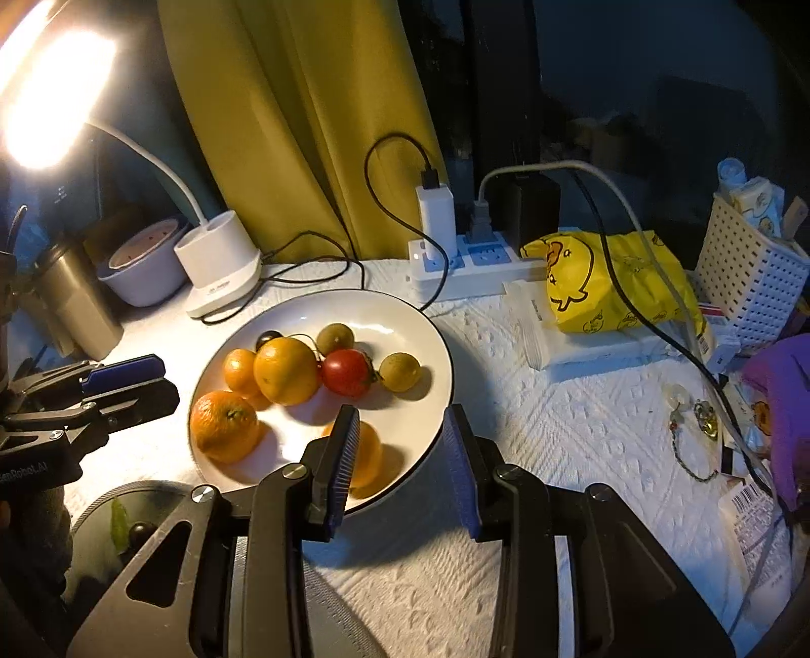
Q1. Is the red tomato @ x=347, y=373 small enough across to fit a 2in opening?
A1. Yes

Q2. Between the white plate @ x=386, y=325 and the red tomato @ x=347, y=373, what's closest to the camera?
A2. The red tomato

Q3. Estimate the camera's range to the small orange @ x=226, y=430. (in inches) Roughly is fine.
A3. 6in

